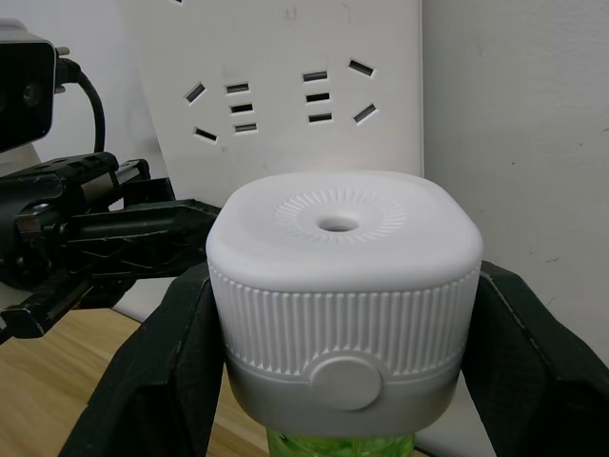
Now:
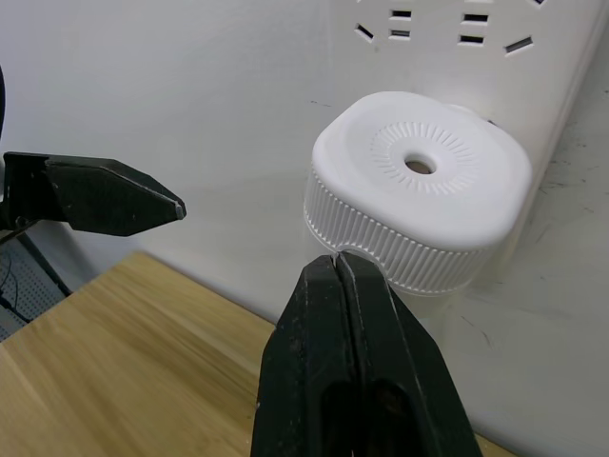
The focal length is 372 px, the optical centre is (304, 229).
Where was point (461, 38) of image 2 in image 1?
[309, 119]
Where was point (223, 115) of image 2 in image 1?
hidden
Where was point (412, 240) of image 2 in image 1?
moved
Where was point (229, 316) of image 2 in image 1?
hidden
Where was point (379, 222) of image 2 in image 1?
moved
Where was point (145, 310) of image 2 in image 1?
[76, 352]
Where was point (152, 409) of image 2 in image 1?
out of view
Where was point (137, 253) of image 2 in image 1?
hidden
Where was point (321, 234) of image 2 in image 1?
moved
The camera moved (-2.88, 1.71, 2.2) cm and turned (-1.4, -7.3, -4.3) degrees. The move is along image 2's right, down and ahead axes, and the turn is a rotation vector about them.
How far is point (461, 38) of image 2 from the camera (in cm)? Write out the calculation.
In image 1: (309, 119)
Lens distortion: small
Corrected for the turn = (309, 119) rotated by (1.4, 7.3, 4.3) degrees = (366, 110)
Shift in x = 366 − 461 = -95 px
Pixels from centre = 366 − 304 = 62 px
Depth = (focal length × move right − pixels from centre × move ahead) / shift = (372 × (-2.88) − 62 × 2.2) / (-95) = (-1071.36 − 136.4) / (-95) = -1207.76 / (-95) = 12.7 cm
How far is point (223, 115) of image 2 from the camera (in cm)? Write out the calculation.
In image 1: hidden, so can't triangulate
Estimated depth ≈ 26.5 cm
